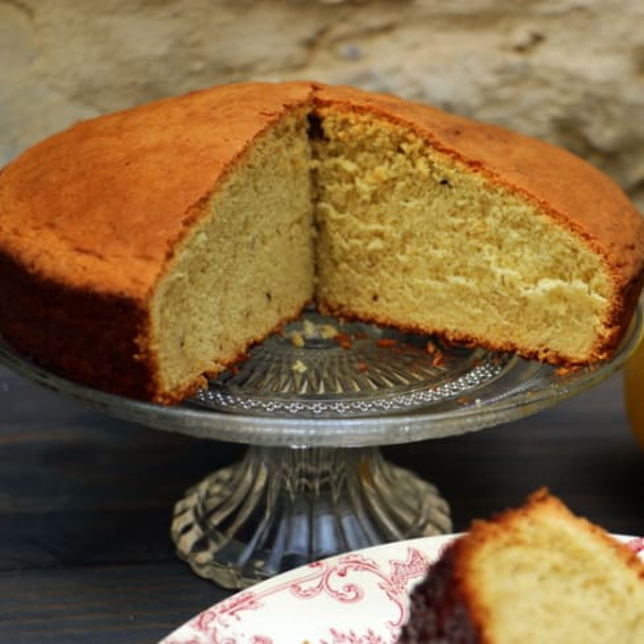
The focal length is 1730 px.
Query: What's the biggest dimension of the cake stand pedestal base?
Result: 10.0 cm
